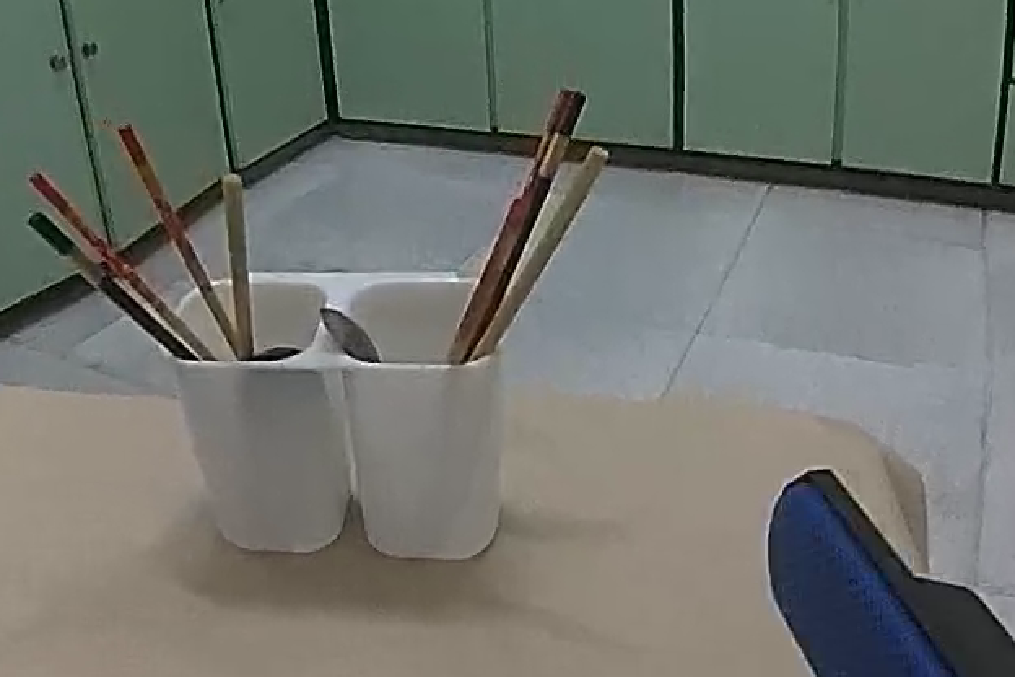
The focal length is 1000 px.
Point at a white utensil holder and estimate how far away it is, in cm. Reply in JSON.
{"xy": [426, 422], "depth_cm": 41.4}
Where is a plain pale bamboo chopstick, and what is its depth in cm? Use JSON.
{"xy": [246, 326], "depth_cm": 41.8}
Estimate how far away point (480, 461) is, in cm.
43.1
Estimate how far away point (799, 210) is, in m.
1.948
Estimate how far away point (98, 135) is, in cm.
190.2
